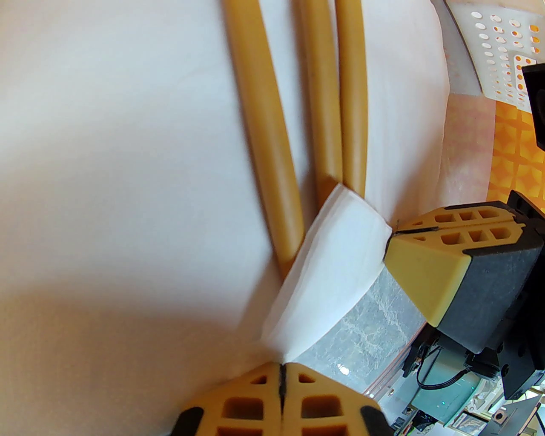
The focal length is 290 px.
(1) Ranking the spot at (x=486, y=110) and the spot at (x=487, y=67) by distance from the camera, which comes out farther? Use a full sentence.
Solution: Of the two, the spot at (x=486, y=110) and the spot at (x=487, y=67), the farther is the spot at (x=486, y=110).
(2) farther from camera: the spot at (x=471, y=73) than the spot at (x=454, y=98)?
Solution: Yes.
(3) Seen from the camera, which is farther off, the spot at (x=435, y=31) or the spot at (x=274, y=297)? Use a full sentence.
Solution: Between the spot at (x=435, y=31) and the spot at (x=274, y=297), the one lying at greater depth is the spot at (x=435, y=31).
